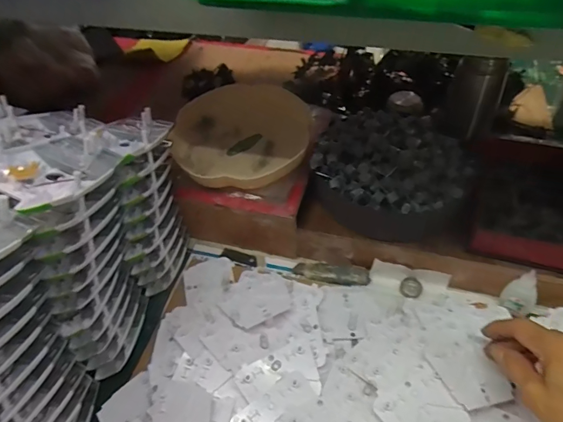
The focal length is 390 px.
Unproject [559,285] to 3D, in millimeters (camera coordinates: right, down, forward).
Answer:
(328, 88, 460)

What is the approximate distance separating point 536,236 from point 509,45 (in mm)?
255

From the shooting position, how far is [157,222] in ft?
1.558

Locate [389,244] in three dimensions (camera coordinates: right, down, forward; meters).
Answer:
(0.139, 0.043, 0.503)

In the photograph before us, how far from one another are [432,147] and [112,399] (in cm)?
49.6

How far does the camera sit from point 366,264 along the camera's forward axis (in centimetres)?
52.5

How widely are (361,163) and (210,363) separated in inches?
11.88

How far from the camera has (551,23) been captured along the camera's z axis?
21.5cm

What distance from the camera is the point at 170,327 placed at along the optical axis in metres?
0.472

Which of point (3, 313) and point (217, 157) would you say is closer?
point (3, 313)

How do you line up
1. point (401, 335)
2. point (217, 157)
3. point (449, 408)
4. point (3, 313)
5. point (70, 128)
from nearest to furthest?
point (3, 313) < point (449, 408) < point (401, 335) < point (70, 128) < point (217, 157)

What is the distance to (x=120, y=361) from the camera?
0.466 meters

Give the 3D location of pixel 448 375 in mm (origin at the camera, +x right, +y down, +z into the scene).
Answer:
(162, 160, 380)

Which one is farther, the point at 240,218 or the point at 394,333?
the point at 240,218

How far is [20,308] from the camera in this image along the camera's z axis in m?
0.311

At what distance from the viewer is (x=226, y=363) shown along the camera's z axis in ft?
1.354

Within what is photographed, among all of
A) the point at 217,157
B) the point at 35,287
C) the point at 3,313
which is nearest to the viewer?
the point at 3,313

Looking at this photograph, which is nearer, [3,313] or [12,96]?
[3,313]

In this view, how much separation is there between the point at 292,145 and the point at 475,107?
0.847 ft

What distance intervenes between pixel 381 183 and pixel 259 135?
0.643 ft

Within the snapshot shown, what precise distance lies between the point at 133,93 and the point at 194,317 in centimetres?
45.8

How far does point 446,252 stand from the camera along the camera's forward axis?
0.488 m

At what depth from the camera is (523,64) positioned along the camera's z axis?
89.1 centimetres
